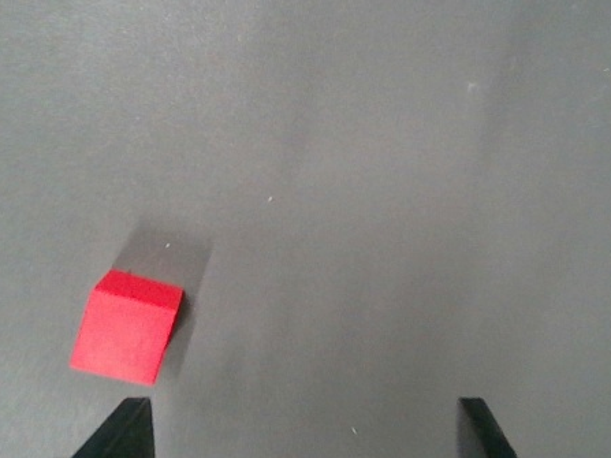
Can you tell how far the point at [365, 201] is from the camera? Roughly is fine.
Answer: Around 10 inches
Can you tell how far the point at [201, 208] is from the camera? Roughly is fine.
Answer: Around 10 inches
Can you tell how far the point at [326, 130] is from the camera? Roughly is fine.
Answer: Around 10 inches
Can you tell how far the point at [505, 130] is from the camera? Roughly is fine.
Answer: Around 10 inches
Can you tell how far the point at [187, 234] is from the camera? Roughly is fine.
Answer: Around 10 inches
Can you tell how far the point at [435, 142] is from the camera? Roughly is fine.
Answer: Around 10 inches
